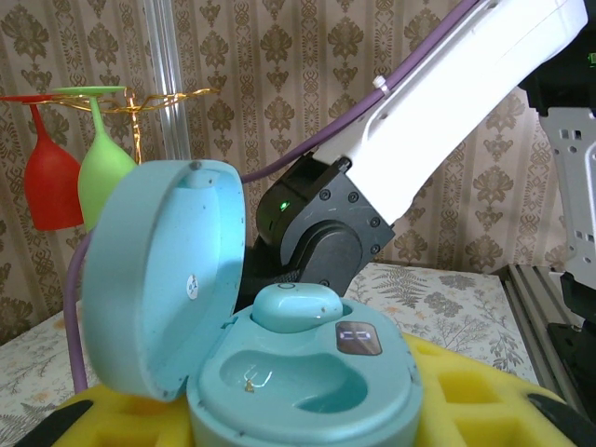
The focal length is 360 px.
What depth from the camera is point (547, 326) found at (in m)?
0.51

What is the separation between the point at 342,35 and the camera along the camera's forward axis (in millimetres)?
682

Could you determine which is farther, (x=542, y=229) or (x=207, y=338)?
(x=542, y=229)

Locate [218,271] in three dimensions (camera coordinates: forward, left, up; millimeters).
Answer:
(89, 20, -12)

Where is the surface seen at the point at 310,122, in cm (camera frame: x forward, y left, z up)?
(75.0, -1.9, 21.0)

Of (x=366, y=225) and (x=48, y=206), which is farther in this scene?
(x=48, y=206)

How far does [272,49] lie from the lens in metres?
0.73

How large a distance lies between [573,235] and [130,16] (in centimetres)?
83.0

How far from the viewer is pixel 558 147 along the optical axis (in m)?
0.31

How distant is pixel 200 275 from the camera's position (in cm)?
8.0

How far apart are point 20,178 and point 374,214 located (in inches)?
22.75

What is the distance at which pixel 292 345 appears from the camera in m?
0.07

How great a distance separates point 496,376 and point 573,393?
17.86 inches

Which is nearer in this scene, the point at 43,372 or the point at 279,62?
the point at 43,372

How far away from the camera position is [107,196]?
421mm

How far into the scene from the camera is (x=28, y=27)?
54.2cm
